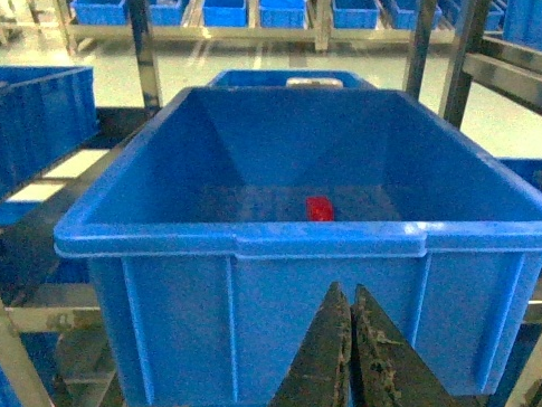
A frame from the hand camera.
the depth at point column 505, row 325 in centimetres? 32.9 centimetres or so.
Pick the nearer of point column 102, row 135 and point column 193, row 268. That would be point column 193, row 268.
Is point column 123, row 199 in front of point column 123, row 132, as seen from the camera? Yes
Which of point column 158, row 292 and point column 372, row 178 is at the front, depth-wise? Going with point column 158, row 292.
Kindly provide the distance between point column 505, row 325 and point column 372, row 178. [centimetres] 46.5 centimetres or so.
